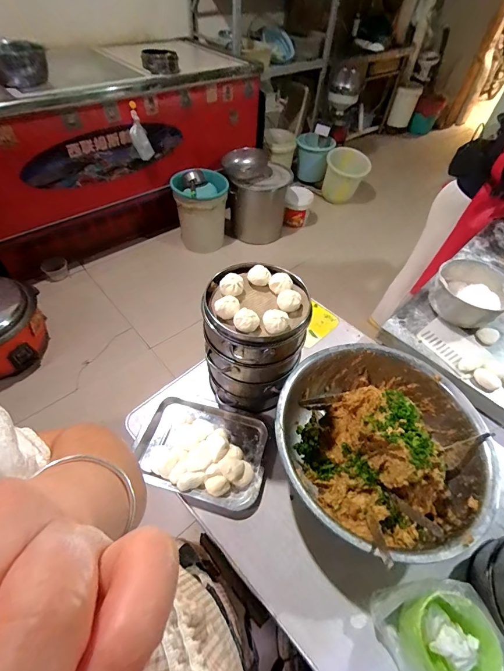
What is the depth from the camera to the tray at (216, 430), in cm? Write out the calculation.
Edge pixels: (134, 447), (263, 482)
True span across the view: about 26.5 cm
Span in pixels = sqrt((263 - 134)^2 + (482 - 447)^2) = 134 px
Focal length: about 330 px
Distance = focal length * true span / span in pixels = 330 * 26.5 / 134 = 65.3 cm
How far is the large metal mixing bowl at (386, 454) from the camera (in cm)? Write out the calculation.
Edge pixels: (279, 452), (495, 452)
True span across the view: about 41.1 cm
Span in pixels = 495 - 279 = 216 px
Distance = focal length * true span / span in pixels = 330 * 41.1 / 216 = 62.8 cm
